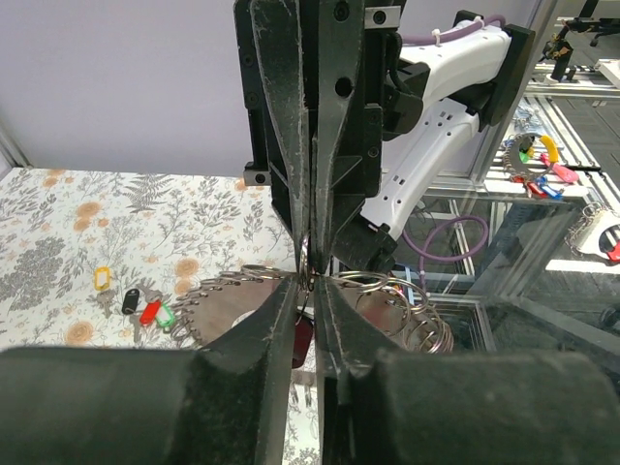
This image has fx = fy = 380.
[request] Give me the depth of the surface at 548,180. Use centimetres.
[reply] 80.3
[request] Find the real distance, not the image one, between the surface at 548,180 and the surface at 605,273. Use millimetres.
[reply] 244
